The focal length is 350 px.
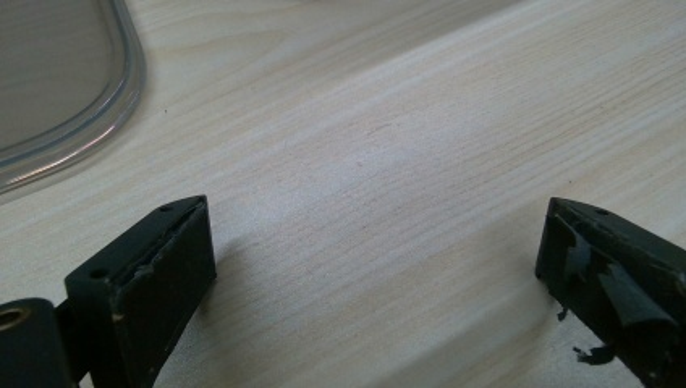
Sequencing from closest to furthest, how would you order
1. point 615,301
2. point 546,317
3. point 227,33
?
point 615,301, point 546,317, point 227,33

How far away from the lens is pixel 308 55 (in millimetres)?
136

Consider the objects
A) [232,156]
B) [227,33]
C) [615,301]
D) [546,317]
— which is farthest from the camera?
[227,33]

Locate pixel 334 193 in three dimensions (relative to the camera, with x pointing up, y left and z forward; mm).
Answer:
(0, 3, 110)

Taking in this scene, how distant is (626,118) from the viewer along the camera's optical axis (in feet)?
0.401

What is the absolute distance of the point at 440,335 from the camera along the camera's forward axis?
92mm

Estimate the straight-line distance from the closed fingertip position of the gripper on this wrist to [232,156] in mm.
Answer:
51

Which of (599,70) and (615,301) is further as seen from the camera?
(599,70)

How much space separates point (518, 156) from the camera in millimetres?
116

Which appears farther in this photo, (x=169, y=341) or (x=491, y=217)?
(x=491, y=217)

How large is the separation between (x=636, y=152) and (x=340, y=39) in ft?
0.370

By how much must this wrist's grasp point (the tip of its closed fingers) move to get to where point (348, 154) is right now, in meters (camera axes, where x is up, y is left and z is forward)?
(0.021, 0.008, 0.003)

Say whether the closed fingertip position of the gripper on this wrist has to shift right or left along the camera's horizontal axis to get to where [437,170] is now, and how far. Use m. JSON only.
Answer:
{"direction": "right", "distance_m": 0.021}

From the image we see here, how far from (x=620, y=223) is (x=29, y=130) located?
0.176 m

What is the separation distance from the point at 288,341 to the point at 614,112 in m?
0.133

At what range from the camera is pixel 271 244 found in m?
0.103

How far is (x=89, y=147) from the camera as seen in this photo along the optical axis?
11.5 cm

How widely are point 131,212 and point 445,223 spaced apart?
0.096 metres

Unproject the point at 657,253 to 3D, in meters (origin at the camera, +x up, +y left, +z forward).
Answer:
(-0.011, -0.058, 0.064)

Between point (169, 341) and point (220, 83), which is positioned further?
point (220, 83)

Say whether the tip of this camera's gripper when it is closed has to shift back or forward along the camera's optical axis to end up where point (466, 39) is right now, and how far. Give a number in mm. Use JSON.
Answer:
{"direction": "forward", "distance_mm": 26}

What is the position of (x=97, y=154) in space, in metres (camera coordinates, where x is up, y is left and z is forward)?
(0.013, 0.083, 0.117)

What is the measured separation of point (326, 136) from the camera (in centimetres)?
12.0

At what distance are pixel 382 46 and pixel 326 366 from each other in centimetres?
11.5

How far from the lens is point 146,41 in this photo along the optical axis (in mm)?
141

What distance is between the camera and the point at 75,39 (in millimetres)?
140
